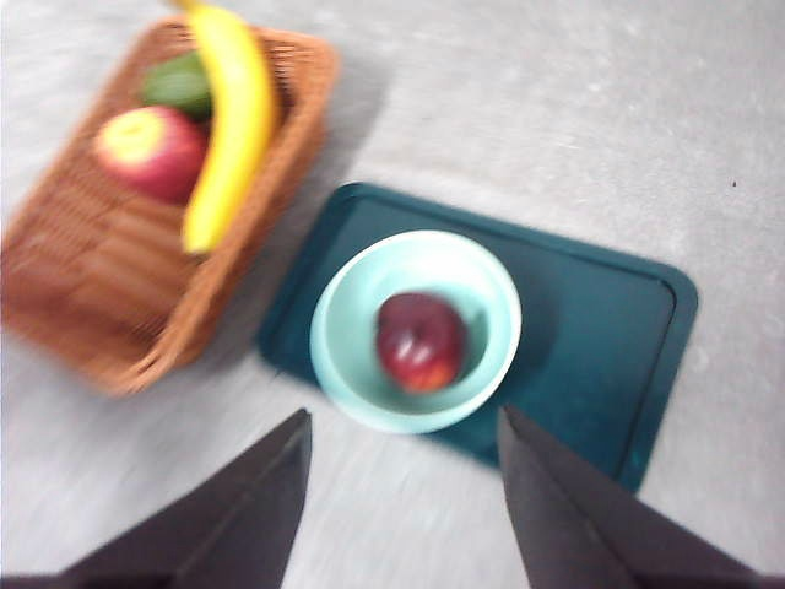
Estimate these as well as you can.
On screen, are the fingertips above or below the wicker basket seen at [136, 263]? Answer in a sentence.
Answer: In the picture, the fingertips are below the wicker basket seen at [136, 263].
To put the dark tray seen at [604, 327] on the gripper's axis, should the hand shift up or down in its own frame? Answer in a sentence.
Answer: In gripper coordinates, the vertical direction toward the dark tray seen at [604, 327] is down.
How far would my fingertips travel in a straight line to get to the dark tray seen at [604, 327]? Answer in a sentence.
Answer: The distance separating the dark tray from the fingertips is 25.9 cm.
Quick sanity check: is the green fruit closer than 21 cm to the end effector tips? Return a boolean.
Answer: False
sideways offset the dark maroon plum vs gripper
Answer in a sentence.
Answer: To be in line with the dark maroon plum, the fingertips should slide 1.0 cm to the right.
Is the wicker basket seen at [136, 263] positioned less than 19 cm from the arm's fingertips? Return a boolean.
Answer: False
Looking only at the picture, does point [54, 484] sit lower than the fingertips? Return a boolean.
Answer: True.
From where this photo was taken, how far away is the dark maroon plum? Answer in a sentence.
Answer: From the lens, the dark maroon plum is about 31.9 cm away.
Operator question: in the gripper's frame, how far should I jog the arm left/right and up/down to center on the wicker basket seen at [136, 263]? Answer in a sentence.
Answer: The alignment correction needed for the wicker basket seen at [136, 263] in the gripper frame is 21.4 cm to the left and 6.7 cm down.
